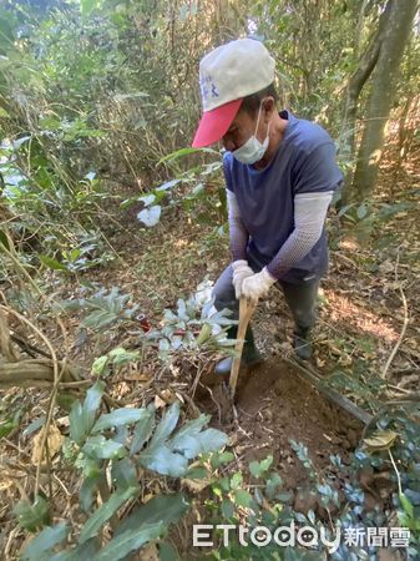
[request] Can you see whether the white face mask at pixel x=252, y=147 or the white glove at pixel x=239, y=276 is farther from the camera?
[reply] That would be the white glove.
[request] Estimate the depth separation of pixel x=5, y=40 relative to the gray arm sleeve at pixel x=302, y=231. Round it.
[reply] About 56 centimetres further away.
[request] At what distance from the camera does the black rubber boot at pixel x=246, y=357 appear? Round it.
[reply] It's 163 centimetres away.
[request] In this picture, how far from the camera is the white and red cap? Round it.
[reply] It's 115 centimetres away.
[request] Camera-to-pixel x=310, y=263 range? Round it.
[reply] Approximately 143 centimetres.
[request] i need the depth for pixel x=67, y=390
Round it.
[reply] That's 88 centimetres.
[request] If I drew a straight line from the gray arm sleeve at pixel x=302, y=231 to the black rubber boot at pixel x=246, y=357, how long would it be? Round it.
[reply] It comes to 54 centimetres.
